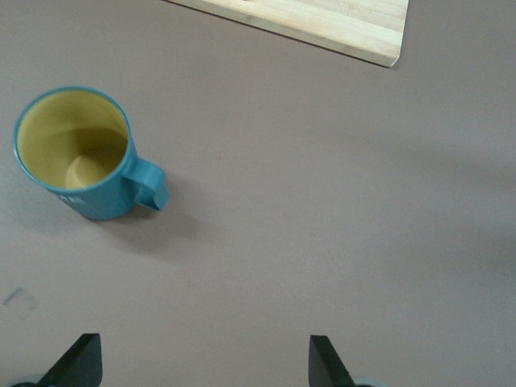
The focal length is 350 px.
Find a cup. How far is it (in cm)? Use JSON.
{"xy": [74, 141], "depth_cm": 32.1}
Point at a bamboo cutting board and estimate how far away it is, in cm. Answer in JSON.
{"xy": [363, 29], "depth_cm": 39.8}
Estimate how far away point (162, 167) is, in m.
0.35
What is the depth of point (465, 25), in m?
0.44
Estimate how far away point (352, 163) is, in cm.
37.6
